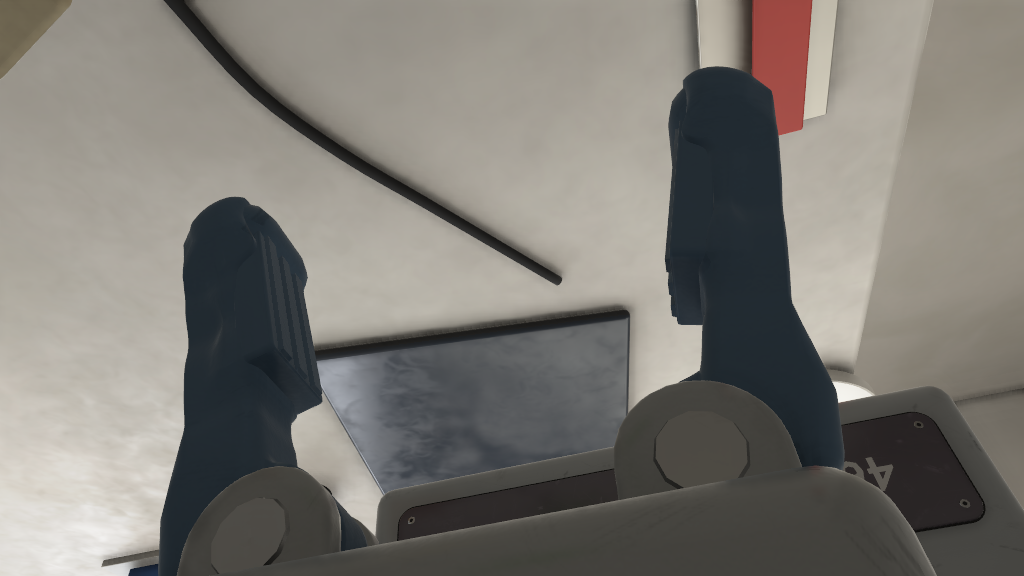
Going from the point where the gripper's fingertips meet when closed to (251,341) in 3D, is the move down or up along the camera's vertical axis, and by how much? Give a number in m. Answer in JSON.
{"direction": "down", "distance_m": 0.028}

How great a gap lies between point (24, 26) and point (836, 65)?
0.518 m

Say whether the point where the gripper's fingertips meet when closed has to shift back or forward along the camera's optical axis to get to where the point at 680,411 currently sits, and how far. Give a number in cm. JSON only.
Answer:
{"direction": "back", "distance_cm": 5.3}

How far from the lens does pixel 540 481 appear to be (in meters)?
0.330

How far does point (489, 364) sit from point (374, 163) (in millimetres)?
283

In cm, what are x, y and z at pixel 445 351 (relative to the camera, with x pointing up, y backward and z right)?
(-7.0, -70.7, -7.3)

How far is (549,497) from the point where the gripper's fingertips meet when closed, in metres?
0.237

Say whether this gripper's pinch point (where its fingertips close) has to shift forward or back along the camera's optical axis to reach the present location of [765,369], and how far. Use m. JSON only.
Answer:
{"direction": "back", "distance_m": 0.050}

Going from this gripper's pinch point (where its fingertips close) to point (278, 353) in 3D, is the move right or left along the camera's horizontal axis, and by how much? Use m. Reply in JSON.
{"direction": "left", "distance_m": 0.027}

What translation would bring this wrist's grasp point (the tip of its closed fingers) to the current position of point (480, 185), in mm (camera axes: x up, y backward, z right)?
(70, -445, -20)

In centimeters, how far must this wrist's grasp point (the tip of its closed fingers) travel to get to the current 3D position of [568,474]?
24.0

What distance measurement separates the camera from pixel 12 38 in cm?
20.8

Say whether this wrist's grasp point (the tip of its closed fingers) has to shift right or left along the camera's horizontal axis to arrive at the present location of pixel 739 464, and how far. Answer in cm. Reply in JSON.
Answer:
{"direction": "right", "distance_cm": 3.0}

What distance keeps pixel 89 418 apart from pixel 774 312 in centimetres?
89.3

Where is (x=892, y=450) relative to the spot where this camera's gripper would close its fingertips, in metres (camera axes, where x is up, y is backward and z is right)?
(-0.094, -0.173, 0.181)

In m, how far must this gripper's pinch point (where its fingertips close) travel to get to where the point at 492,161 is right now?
0.437

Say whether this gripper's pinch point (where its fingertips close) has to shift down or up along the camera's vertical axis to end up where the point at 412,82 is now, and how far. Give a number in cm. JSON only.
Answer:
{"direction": "up", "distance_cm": 13.7}

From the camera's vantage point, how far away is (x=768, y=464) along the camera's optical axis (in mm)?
62

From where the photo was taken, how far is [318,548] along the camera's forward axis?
0.226 ft

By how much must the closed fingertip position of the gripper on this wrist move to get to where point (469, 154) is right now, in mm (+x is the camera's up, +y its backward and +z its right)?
(92, -421, -28)
